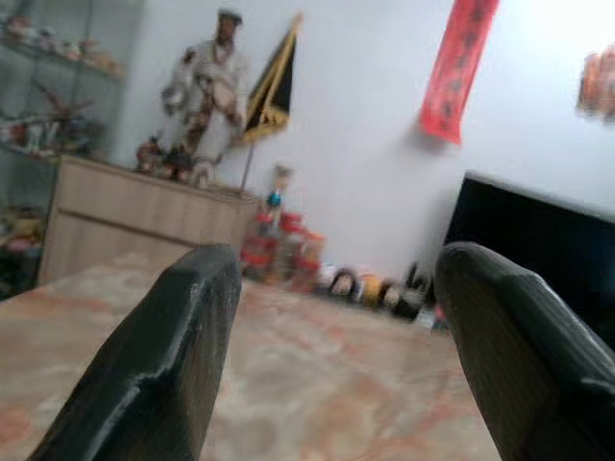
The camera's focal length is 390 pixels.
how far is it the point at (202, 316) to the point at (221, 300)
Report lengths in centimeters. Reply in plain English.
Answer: As the crow flies, the point at (202, 316) to the point at (221, 300) is 1.2 cm.
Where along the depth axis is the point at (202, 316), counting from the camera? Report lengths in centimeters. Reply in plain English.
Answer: The estimated depth of the point at (202, 316) from the camera is 6.7 cm.
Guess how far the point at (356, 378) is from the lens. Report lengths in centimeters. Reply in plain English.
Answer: From the lens, the point at (356, 378) is about 58.9 cm away.
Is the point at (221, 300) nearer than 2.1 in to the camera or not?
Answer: no
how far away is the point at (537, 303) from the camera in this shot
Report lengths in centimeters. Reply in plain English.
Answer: The distance between the lens and the point at (537, 303) is 6.7 cm.
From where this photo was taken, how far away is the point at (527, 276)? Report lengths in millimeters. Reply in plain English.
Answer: The estimated depth of the point at (527, 276) from the camera is 72 mm.
